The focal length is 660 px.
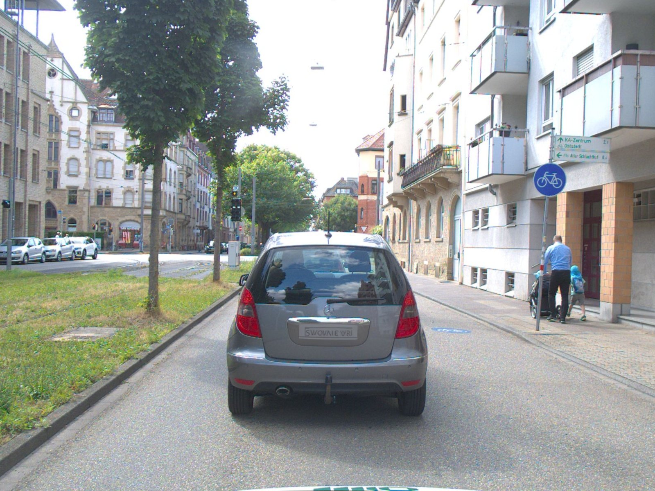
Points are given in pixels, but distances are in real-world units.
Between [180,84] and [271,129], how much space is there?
383 inches

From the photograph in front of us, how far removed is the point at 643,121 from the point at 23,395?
34.2 ft

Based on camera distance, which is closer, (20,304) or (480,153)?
(20,304)

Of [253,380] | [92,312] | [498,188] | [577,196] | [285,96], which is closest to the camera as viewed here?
[253,380]

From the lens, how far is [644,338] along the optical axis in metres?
11.3

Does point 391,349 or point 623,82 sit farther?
point 623,82

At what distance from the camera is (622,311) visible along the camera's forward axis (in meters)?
13.8

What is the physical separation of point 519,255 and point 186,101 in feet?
39.9

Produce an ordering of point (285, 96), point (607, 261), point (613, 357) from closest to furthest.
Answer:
point (613, 357) → point (607, 261) → point (285, 96)

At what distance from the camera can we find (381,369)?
18.0 ft

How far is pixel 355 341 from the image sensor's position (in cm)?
546

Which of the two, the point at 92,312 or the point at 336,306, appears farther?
the point at 92,312

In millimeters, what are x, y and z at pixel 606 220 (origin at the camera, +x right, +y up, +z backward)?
(6023, 518, -14212)

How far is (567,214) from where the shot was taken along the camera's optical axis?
16376 millimetres

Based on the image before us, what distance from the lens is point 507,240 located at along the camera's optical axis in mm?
21094

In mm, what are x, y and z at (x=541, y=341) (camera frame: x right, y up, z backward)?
(3683, -1567, -11373)

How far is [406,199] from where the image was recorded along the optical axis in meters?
41.2

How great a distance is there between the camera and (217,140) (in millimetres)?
20527

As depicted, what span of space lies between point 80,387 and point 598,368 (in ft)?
21.6

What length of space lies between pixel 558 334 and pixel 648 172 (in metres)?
3.54

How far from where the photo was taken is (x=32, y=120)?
47.4 metres

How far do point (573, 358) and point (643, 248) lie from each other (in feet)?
22.1

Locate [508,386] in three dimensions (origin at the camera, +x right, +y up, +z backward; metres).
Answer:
(2.01, -1.49, -7.34)
